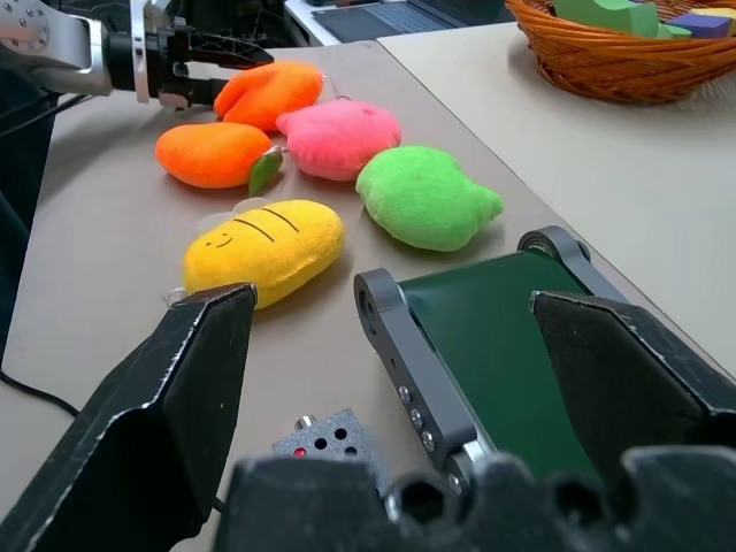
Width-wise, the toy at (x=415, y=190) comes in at 3.6 in.
